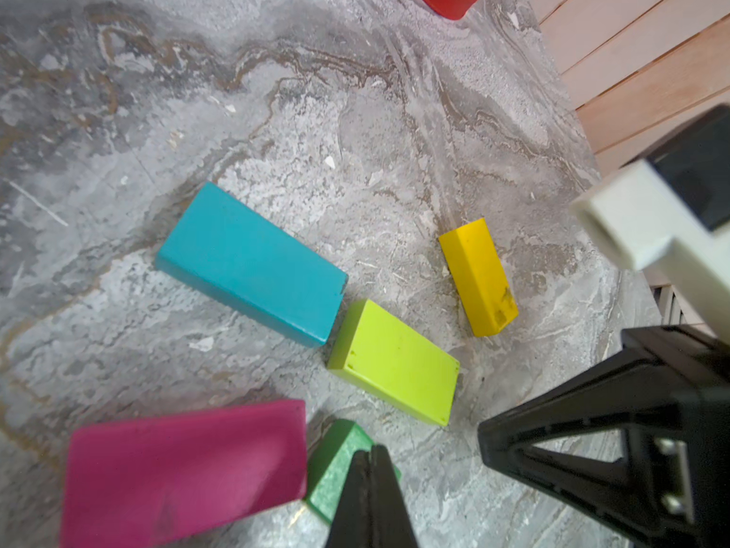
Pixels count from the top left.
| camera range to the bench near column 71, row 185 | 3.8 in. |
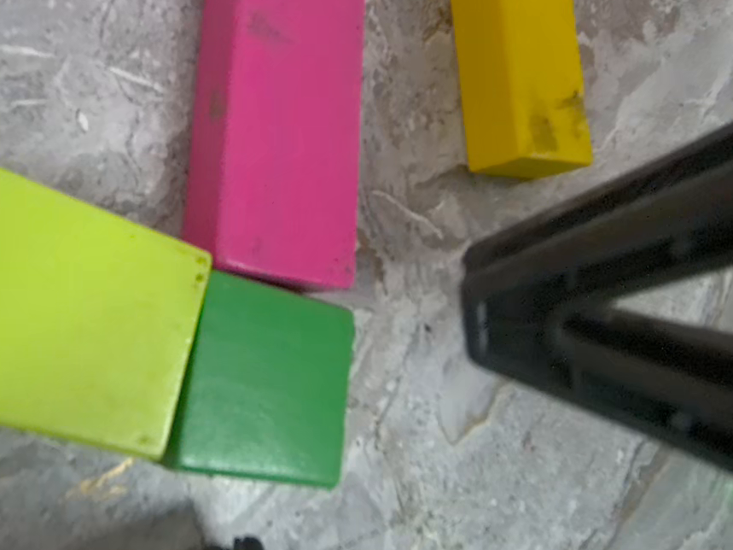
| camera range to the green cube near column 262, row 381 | 3.5 in. |
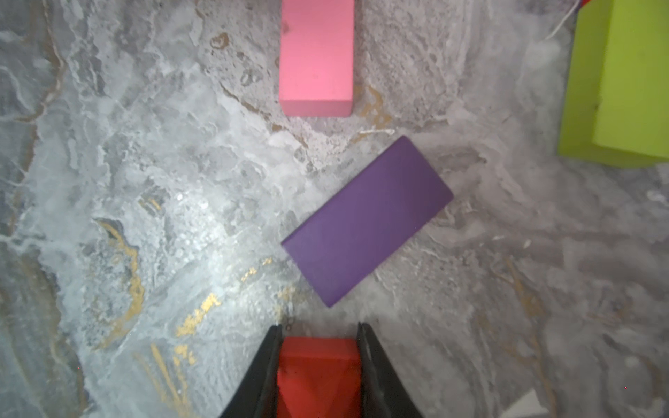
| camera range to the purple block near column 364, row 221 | 3.4 in. |
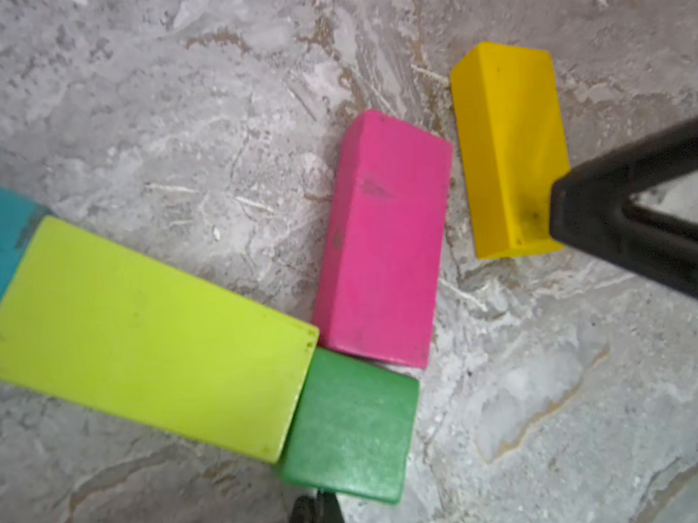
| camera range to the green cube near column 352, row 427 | 3.4 in. |
